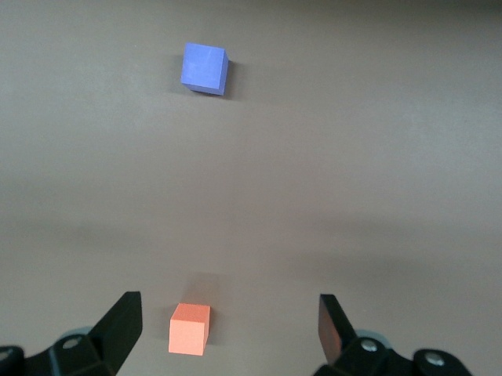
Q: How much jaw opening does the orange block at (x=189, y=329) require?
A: Approximately 6.6 cm.
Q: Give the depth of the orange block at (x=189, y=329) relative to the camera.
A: Approximately 52.5 cm.
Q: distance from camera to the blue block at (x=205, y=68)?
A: Approximately 45.8 cm.
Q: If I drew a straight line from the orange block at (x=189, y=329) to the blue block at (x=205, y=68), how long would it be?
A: Approximately 43.4 cm.
